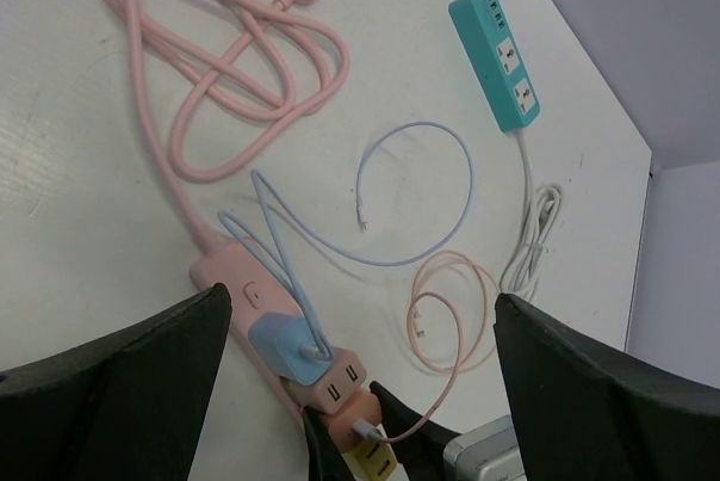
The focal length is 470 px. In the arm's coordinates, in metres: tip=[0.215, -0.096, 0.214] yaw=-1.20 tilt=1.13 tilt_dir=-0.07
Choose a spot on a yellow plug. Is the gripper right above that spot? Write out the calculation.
Yellow plug: pixel (372, 462)
Going straight down, the gripper lands at: (156, 286)
Error right in the image ≈ 0.125 m
Error up in the image ≈ -0.120 m
Image right, in the arm's axes = (cos(yaw), sin(yaw)) = (cos(-1.20), sin(-1.20)) = (0.362, -0.932)
Image up, in the arm's axes = (-sin(yaw), cos(yaw)) = (0.932, 0.362)
Move = error right × image right + error up × image up = 0.125 × (0.362, -0.932) + (-0.120) × (0.932, 0.362) = (-0.067, -0.160) m
Target = tip + move = (0.215, -0.096) + (-0.067, -0.160) = (0.148, -0.256) m
Length of the move = √((-0.067)² + (-0.160)²) = 0.173 m
Lined up (within 0.02 m)? 0.173 ≥ 0.02, so no
